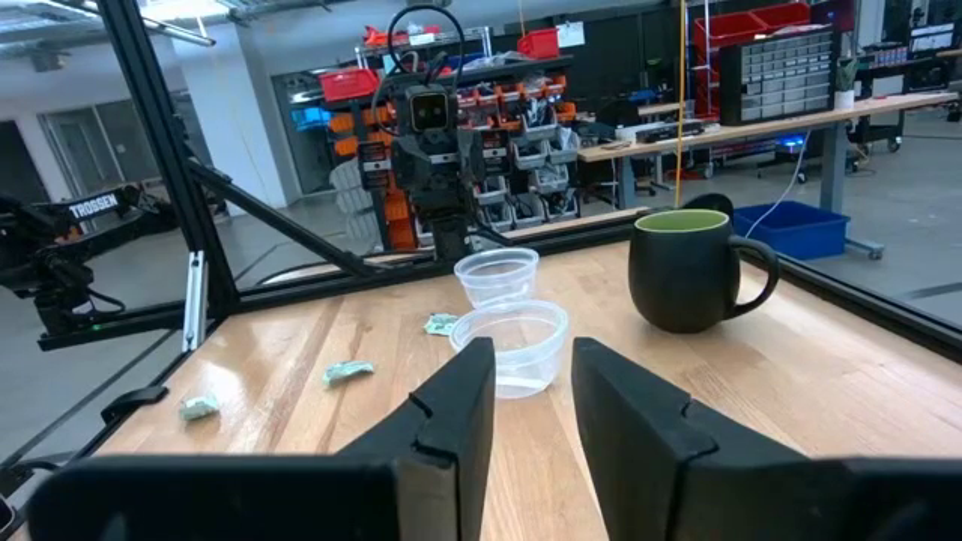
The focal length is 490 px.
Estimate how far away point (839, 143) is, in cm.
261.8
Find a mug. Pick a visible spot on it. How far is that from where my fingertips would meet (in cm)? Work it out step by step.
Where the fingertips would meet: at (531, 356), depth: about 10.9 cm
Mug: at (683, 257), depth: about 43.0 cm
Forward = object depth - fingertip depth = 43.0 - 10.9 = 32.1 cm
Right of the fingertips: about 16.6 cm
Down from the fingertips: about -3.3 cm
Straight-line distance = sqrt(forward^2 + right^2 + down^2) = sqrt(32.1^2 + 16.6^2 + (-3.3)^2) = 36.3 cm
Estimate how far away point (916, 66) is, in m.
4.479
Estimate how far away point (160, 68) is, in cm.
65.2
